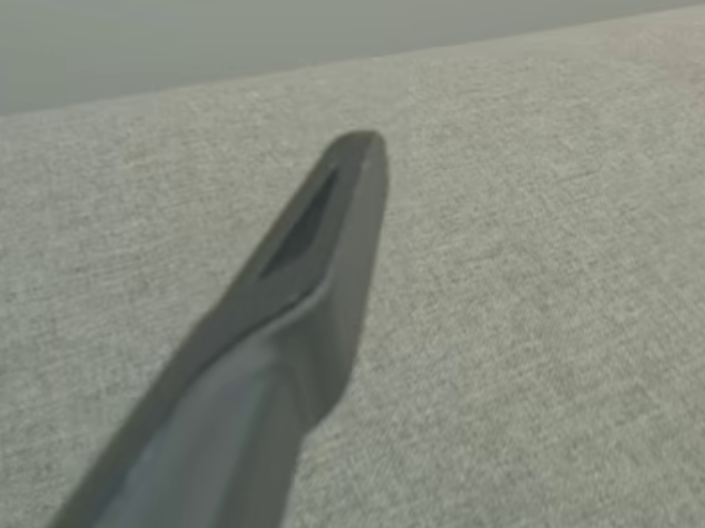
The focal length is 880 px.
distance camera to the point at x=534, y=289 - 194 mm
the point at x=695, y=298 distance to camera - 190 mm
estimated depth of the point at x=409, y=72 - 286 mm
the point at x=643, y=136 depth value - 244 mm
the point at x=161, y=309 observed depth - 192 mm
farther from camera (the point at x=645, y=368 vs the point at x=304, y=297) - the point at x=645, y=368
